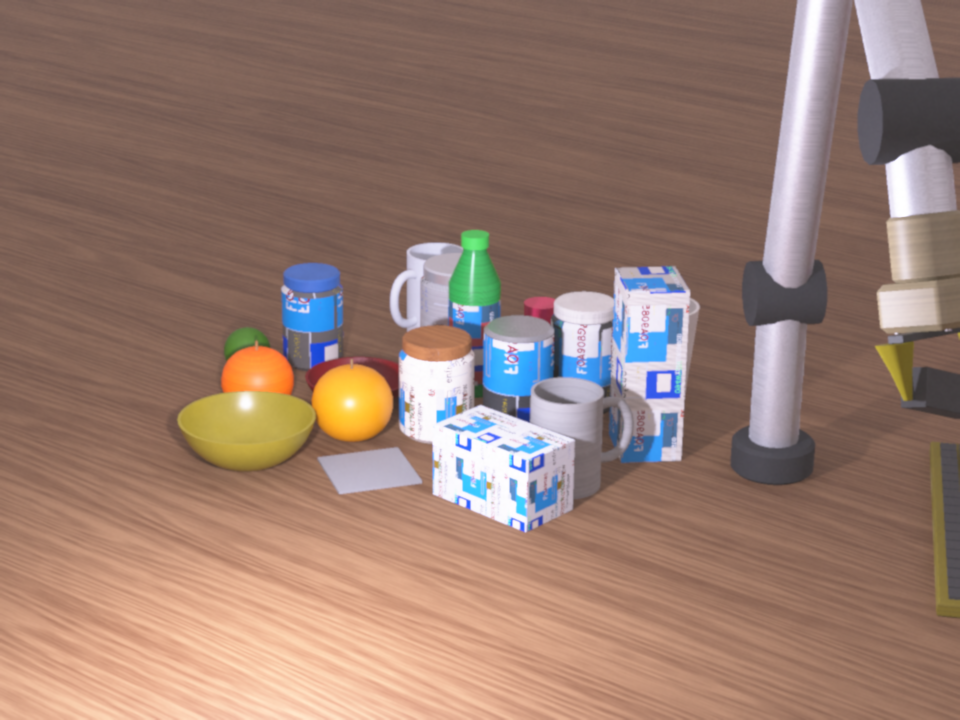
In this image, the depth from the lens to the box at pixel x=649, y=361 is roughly 2.0m.
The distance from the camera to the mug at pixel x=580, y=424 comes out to 2.0m.
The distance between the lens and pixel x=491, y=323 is 2.1m.
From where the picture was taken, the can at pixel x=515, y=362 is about 2.1m away.
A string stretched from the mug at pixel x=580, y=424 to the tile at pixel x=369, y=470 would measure 0.2m.
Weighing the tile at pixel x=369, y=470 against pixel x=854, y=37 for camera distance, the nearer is the tile at pixel x=369, y=470.
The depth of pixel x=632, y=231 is 2.8m.
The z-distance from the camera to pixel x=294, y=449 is 2.0m.
